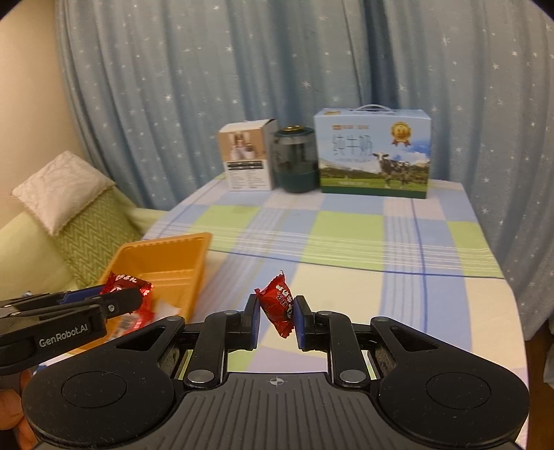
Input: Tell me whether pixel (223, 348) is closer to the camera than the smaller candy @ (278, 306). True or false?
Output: true
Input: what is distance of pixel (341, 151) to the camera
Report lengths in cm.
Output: Close to 58.1 cm.
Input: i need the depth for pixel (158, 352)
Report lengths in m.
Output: I'd estimate 0.065 m.
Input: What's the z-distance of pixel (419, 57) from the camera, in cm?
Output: Estimated at 50.7 cm.
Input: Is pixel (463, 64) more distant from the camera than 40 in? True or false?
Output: false
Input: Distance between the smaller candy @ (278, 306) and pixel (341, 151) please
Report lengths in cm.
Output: About 52.7 cm apart.
